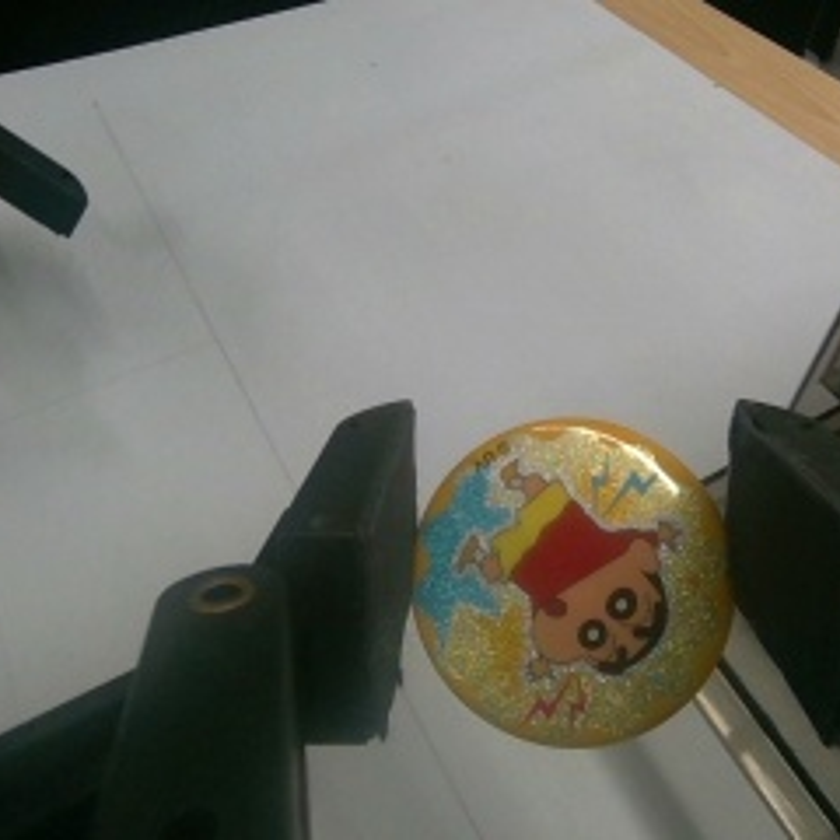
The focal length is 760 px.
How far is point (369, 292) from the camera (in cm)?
30.7
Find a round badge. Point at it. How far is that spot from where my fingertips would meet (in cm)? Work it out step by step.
Where the fingertips would meet: pixel (566, 463), depth ≈ 11.2 cm
Round badge: pixel (572, 575), depth ≈ 8.4 cm
Ahead = object depth − fingertip depth = 8.4 − 11.2 = -2.8 cm
Right of the fingertips ≈ -0.2 cm
Down from the fingertips ≈ 1.1 cm
Total distance = √(ahead² + right² + down²) = √((-2.8)² + (-0.2)² + 1.1²) = 3.0 cm
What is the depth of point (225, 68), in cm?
40.8
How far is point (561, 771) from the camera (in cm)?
19.7
